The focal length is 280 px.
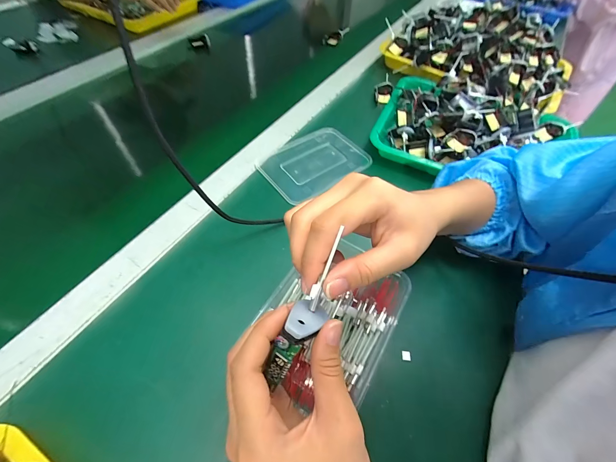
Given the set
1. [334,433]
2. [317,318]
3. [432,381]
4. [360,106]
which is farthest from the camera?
[360,106]

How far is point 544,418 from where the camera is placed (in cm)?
20.5

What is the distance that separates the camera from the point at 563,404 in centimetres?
19.7

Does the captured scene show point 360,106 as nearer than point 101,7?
Yes

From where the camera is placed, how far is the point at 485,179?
304 mm

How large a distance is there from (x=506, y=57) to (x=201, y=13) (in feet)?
2.854

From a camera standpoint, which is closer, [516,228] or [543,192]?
[543,192]

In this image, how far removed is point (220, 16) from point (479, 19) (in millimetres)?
769

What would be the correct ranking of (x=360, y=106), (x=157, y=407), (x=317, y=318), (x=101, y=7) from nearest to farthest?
1. (x=317, y=318)
2. (x=157, y=407)
3. (x=360, y=106)
4. (x=101, y=7)

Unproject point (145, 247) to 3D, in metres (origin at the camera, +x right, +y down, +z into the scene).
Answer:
(-0.204, 0.020, 0.350)

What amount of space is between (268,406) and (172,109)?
1089 mm

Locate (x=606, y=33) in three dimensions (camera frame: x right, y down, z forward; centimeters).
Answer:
(100.3, -66.5, 93.9)

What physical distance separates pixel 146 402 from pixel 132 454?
0.119 ft

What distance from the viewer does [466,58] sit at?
56.4 centimetres

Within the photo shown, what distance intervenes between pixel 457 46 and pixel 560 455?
0.668 metres

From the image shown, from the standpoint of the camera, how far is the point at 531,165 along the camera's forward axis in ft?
0.904

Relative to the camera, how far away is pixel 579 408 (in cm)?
18.8

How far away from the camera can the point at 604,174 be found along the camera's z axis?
0.733ft

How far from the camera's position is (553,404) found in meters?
0.202

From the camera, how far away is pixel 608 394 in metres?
0.177

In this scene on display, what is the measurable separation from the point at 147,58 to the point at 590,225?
37.40 inches

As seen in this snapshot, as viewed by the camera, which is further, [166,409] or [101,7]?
[101,7]

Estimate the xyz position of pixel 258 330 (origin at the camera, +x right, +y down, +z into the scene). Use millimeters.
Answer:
(-28, 57, 162)
